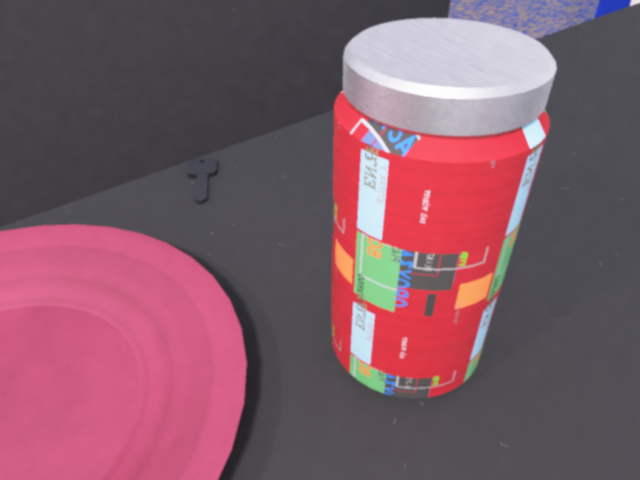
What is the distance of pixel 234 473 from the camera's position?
0.202 metres

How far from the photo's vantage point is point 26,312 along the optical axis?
262 millimetres

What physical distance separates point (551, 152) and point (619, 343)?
18.3 cm

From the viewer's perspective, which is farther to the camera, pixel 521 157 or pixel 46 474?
pixel 46 474

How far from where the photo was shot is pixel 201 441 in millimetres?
195

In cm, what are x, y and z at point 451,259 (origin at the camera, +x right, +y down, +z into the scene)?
(4.3, 0.6, 17.0)

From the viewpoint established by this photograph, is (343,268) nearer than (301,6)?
Yes

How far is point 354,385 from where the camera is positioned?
0.762ft

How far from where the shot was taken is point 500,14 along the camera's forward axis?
284.0cm

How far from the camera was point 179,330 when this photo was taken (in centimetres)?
24.2

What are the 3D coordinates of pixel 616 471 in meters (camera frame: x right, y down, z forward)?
(0.115, 0.090, 0.202)

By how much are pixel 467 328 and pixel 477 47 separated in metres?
0.100

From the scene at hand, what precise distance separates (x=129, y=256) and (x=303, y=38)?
62.9 centimetres

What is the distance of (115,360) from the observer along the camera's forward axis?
0.239m

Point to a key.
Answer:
[202,176]

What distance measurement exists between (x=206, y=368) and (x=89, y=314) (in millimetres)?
79

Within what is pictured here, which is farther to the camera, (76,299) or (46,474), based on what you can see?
(76,299)

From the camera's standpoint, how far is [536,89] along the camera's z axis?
5.64 inches
